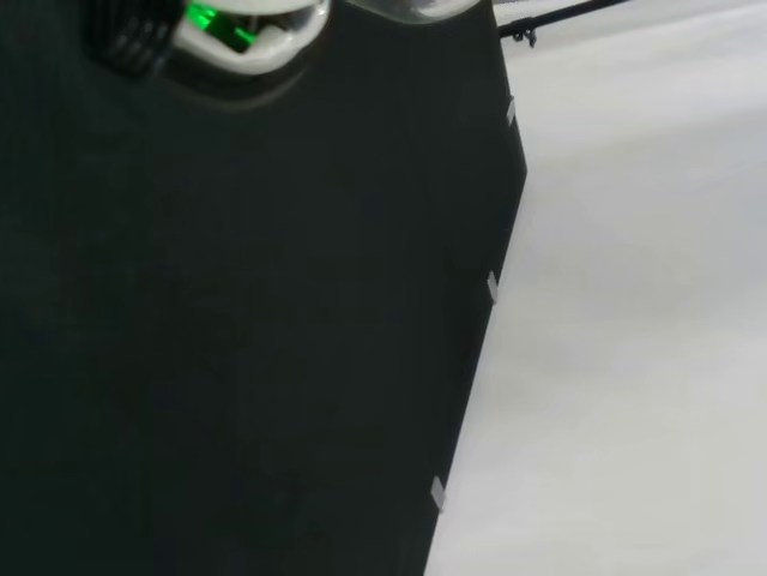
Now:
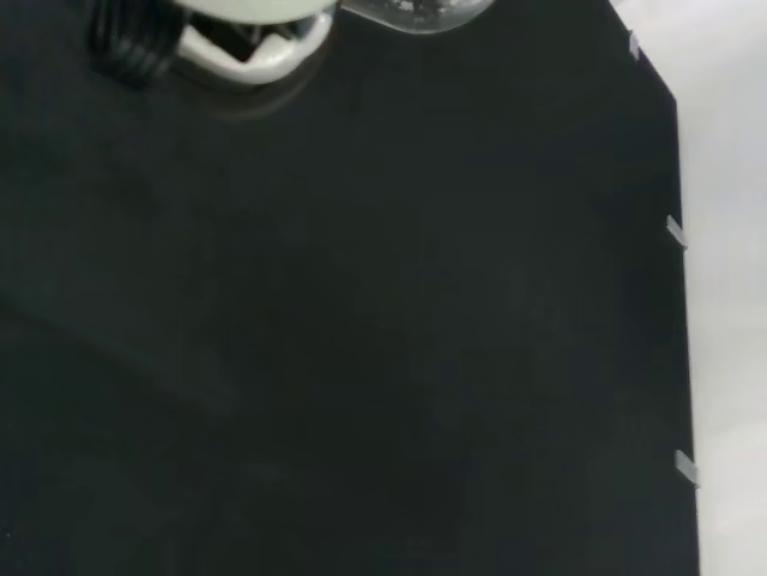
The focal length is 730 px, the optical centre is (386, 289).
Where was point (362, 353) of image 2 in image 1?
[213, 321]
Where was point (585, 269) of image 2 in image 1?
[416, 297]
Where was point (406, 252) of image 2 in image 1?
[279, 237]
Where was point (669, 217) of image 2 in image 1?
[490, 272]
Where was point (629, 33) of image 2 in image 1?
[511, 98]
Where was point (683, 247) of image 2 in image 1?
[493, 301]
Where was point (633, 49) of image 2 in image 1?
[509, 114]
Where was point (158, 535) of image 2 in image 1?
out of view
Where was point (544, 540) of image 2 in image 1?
[311, 529]
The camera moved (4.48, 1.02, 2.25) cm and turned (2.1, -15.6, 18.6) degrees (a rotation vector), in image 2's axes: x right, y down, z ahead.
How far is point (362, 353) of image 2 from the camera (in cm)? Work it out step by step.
In image 1: (213, 321)
Lens distortion: small
Corrected for the turn = (213, 321) rotated by (-2.1, 15.6, -18.6) degrees = (434, 367)
Parallax in x = 434 − 362 = 72 px
Pixels from centre = 434 − 386 = 48 px
Depth = (focal length × move right − pixels from centre × move ahead) / parallax = (730 × 4.48 − 48 × 2.25) / 72 = (3270.4 − 108) / 72 = 3162.4 / 72 = 43.9 cm
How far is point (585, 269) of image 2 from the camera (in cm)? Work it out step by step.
In image 1: (416, 297)
Lens distortion: small
Corrected for the turn = (416, 297) rotated by (-2.1, 15.6, -18.6) degrees = (625, 281)
Parallax in x = 625 − 585 = 40 px
Pixels from centre = 625 − 386 = 239 px
Depth = (focal length × move right − pixels from centre × move ahead) / parallax = (730 × 4.48 − 239 × 2.25) / 40 = (3270.4 − 537.75) / 40 = 2732.65 / 40 = 68.3 cm
